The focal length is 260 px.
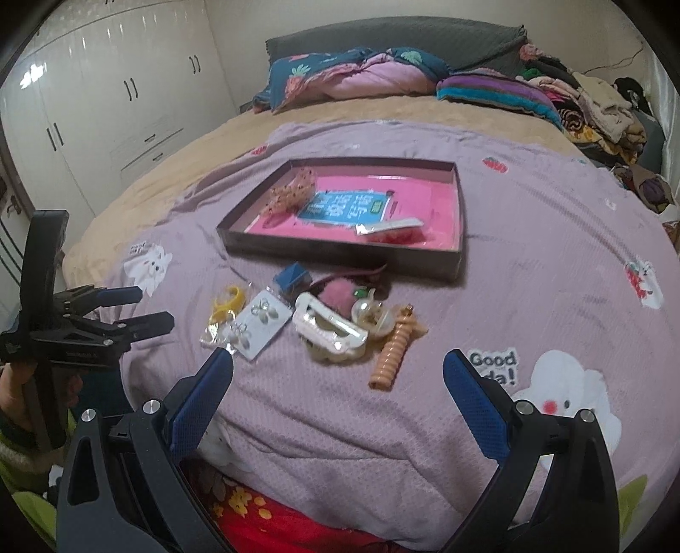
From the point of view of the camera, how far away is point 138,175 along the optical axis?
5.339 feet

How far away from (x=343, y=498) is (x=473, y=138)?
2.406 feet

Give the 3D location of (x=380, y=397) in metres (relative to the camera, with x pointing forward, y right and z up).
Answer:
(0.186, 0.033, -0.091)

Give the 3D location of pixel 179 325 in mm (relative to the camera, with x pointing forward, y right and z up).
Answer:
(270, -190, -55)

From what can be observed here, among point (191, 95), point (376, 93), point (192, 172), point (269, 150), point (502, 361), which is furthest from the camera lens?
point (191, 95)

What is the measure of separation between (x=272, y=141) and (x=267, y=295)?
21.38 inches

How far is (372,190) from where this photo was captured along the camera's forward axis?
15.38 inches

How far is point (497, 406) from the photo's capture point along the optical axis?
6.7 cm

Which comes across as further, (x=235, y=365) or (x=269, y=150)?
(x=269, y=150)

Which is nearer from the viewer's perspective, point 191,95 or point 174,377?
point 174,377

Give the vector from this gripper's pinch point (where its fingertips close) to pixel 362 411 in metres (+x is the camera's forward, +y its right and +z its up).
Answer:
(0.054, 0.018, -0.065)

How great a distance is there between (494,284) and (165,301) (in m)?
0.408

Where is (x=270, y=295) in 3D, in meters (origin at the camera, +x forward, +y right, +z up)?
(0.256, -0.067, -0.016)

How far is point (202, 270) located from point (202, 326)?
0.329 ft

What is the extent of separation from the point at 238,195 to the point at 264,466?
452 mm

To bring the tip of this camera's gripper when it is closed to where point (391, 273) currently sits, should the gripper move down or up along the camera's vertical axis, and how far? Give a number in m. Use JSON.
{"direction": "up", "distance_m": 0.042}

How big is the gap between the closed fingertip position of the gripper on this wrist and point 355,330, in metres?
0.084

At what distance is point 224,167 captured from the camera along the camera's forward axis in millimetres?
536

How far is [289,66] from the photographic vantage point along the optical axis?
108.0 cm

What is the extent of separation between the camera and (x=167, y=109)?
1653mm

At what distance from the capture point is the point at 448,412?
0.543ft

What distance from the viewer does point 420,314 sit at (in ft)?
0.766

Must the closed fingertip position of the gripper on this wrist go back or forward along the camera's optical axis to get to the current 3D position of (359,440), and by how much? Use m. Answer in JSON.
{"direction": "forward", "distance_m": 0.038}

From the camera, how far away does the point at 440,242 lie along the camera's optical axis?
28.9 centimetres

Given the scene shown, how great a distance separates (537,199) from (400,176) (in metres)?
0.242

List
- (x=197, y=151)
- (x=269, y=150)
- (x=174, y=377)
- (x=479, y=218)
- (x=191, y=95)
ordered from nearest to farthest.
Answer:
1. (x=174, y=377)
2. (x=479, y=218)
3. (x=269, y=150)
4. (x=197, y=151)
5. (x=191, y=95)
